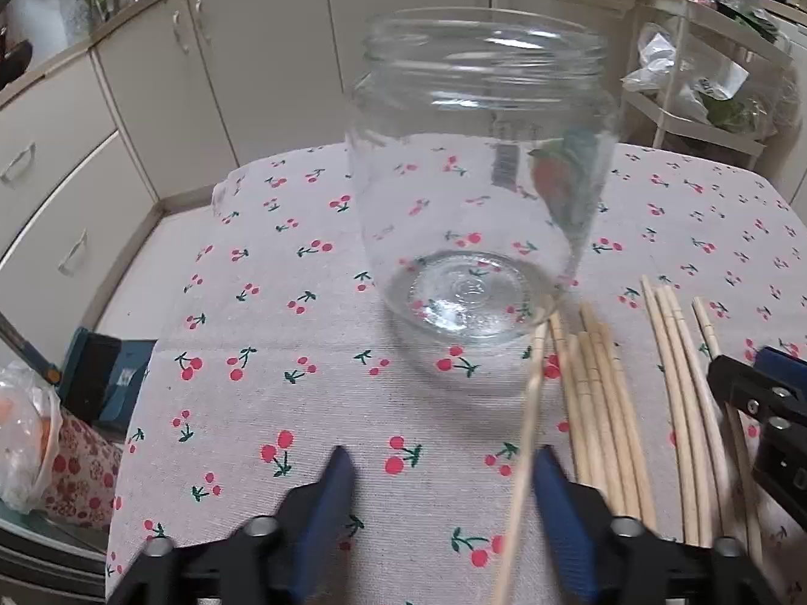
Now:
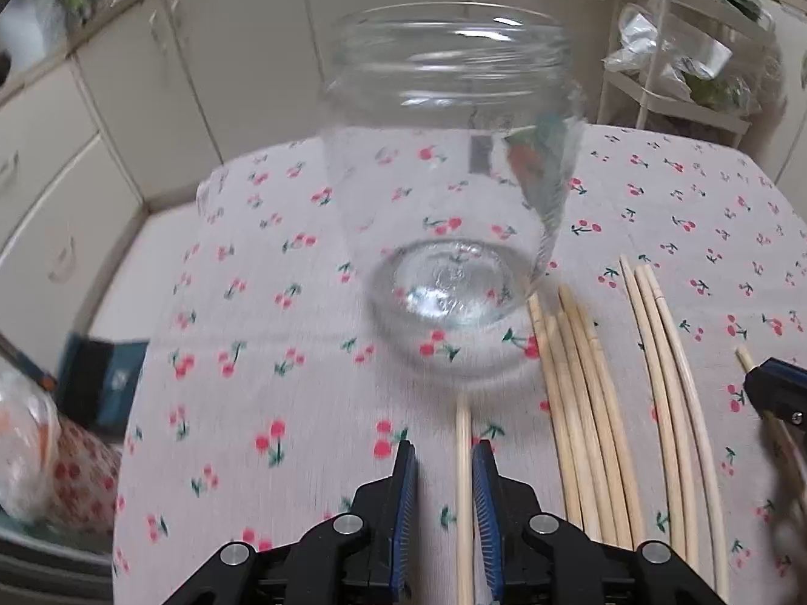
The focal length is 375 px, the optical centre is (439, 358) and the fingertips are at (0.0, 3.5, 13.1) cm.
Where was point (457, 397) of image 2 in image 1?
[474, 415]
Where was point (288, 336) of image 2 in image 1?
[300, 344]
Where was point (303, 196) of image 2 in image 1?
[321, 201]
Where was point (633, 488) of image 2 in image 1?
[651, 514]
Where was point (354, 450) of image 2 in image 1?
[364, 465]
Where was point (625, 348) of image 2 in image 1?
[645, 371]
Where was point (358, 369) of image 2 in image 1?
[371, 382]
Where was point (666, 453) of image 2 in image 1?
[684, 479]
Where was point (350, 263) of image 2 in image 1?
[367, 272]
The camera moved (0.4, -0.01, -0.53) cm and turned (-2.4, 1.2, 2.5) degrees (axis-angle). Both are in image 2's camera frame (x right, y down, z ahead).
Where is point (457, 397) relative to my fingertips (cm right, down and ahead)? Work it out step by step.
Match in image 1: (474, 415)
Lens distortion: small
Corrected for the turn = (474, 415) rotated by (2.4, -1.2, -2.5) degrees = (468, 398)
Shift in x = 468 - 457 = 11 px
Pixels from centre = 468 - 439 = 29 px
Depth = (focal length * move right - pixels from centre * move ahead) / shift = (375 * 0.4 - 29 * (-0.53)) / 11 = (150 - (-15.37)) / 11 = 165.37 / 11 = 15.0 cm
Right of the camera = (x - centre x) * depth / focal length = (457 - 439) * 15.0 / 375 = 0.7 cm
Down from the camera = (y - centre y) * depth / focal length = (397 - 358) * 15.0 / 375 = 1.6 cm
Offset = (right, down, depth) - fingertips = (0.7, 1.6, 15.0) - (0.0, 3.5, 13.1) = (0.7, -1.9, 1.9) cm
Between the fingers? no
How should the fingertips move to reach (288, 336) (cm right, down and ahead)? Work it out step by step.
Match in image 1: (300, 344)
Lens distortion: small
Corrected for the turn = (300, 344) rotated by (2.4, -1.2, -2.5) degrees = (290, 334)
Shift in x = 290 - 288 = 2 px, too small to triangulate
Depth by eye ~ 16.5 cm
Right of the camera ~ -7.1 cm
Down from the camera ~ -1.0 cm
Offset = (right, down, depth) - fingertips = (-7.1, -1.0, 16.5) - (0.0, 3.5, 13.1) = (-7.1, -4.5, 3.4) cm
Between the fingers? no
